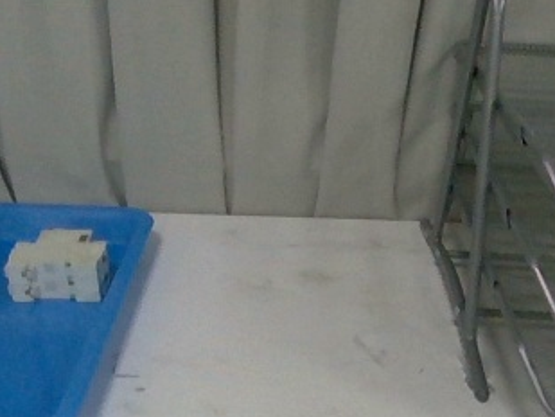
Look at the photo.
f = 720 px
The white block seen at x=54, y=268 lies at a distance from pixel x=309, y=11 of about 31 centimeters.
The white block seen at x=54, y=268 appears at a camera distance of 59 centimeters.
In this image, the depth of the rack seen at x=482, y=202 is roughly 53 centimeters.
